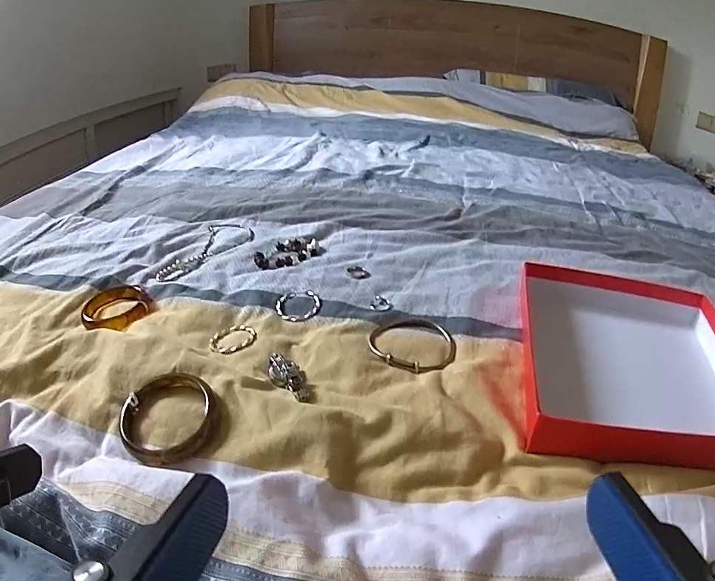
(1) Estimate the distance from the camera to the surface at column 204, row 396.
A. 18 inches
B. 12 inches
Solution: B. 12 inches
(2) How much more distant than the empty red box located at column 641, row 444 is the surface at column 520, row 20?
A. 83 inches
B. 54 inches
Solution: B. 54 inches
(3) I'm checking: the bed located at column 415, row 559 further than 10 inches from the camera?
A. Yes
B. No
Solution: B. No
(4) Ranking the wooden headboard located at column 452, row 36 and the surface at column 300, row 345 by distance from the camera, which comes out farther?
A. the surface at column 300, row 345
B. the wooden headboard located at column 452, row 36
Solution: B. the wooden headboard located at column 452, row 36
